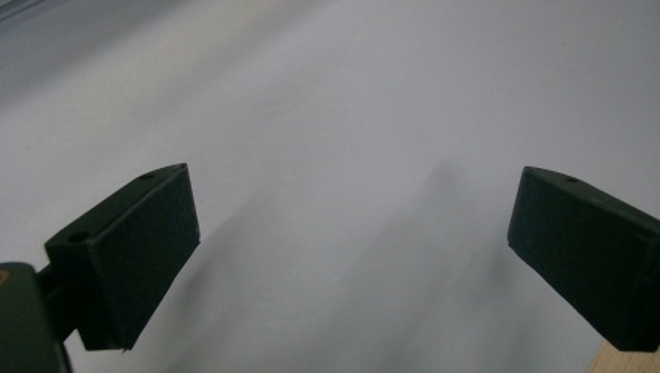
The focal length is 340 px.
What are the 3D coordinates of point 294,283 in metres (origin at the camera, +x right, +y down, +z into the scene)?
(-0.011, 0.031, 0.109)

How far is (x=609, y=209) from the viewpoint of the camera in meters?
0.065

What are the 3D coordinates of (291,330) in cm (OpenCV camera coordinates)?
(-1.2, 4.4, 10.3)

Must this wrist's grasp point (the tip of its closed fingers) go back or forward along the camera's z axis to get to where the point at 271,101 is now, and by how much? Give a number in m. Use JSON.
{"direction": "forward", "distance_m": 0.025}

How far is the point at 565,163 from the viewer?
13.4cm

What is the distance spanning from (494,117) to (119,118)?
0.151m

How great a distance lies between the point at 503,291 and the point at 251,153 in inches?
3.97

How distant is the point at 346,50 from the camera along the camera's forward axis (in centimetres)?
15.1

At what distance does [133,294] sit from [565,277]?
92 mm

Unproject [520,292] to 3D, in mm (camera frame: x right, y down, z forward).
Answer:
(64, 36, 112)

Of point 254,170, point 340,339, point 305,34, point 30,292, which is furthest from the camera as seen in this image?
point 305,34

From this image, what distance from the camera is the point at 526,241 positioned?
87 mm

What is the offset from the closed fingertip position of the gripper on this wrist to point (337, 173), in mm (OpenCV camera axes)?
(-7, -7, 14)

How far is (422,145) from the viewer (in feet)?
0.438

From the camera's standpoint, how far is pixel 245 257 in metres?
0.111

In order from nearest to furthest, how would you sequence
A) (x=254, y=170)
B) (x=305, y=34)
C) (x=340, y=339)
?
(x=340, y=339) < (x=254, y=170) < (x=305, y=34)

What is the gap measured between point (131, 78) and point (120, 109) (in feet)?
0.051

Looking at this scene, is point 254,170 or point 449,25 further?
point 449,25

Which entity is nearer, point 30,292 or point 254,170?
point 30,292

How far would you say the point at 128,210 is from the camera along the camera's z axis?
0.213 feet

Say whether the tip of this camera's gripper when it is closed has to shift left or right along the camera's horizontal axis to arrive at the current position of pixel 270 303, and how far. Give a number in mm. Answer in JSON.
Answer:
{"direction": "left", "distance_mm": 29}

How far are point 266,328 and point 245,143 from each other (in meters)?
0.066

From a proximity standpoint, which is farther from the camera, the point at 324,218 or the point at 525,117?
the point at 525,117

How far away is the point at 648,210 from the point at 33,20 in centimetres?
26.3

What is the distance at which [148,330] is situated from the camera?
3.97 inches

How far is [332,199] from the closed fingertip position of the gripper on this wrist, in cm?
1.4

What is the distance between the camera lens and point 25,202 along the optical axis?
114 millimetres
